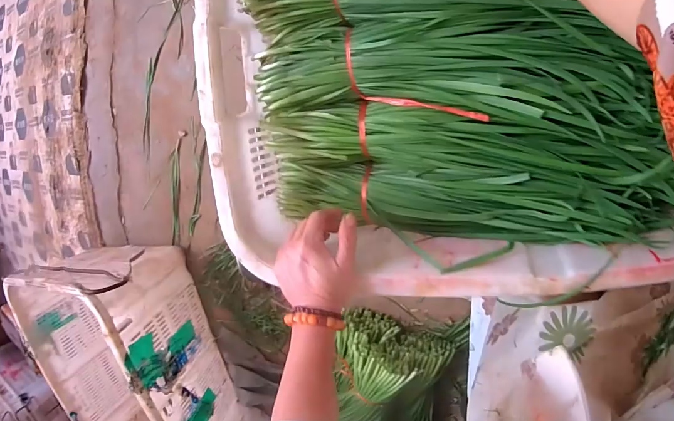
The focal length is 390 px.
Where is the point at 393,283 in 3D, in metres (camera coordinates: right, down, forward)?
(0.053, 0.071, 0.366)

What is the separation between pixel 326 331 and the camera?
342 mm

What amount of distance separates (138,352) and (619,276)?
0.82m

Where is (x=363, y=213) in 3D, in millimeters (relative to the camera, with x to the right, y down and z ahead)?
(30, 4, 439)

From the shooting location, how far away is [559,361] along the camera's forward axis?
0.24 m

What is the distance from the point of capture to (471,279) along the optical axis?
1.114ft

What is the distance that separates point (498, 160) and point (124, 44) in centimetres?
95.8

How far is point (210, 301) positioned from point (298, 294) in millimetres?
716

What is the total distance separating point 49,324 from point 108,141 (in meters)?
0.56

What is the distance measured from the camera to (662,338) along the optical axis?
0.35 metres

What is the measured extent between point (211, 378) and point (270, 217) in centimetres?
73.3

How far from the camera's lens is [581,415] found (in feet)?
0.68

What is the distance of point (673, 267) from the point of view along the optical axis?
258mm

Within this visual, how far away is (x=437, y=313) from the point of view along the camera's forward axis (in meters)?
0.78

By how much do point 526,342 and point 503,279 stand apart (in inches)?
3.07

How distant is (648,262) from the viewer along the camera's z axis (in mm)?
274

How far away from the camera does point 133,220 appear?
1.00 meters

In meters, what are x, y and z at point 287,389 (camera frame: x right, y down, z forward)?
(-0.047, 0.164, 0.324)
